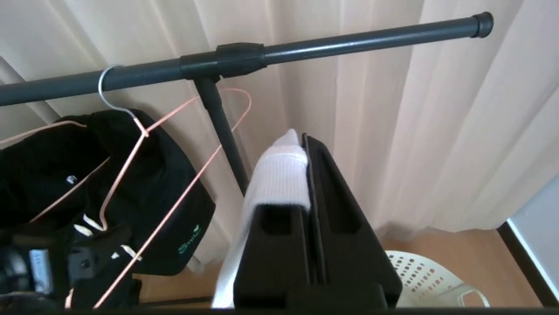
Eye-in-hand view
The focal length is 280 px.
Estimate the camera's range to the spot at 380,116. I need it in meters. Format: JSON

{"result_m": 0.723}

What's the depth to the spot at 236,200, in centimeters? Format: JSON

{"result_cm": 102.1}

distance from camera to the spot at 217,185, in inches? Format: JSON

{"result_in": 36.8}

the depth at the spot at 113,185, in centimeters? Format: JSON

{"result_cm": 55.6}

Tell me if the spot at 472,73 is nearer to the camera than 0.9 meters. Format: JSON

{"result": true}

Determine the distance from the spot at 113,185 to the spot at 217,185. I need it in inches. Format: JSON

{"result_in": 15.8}

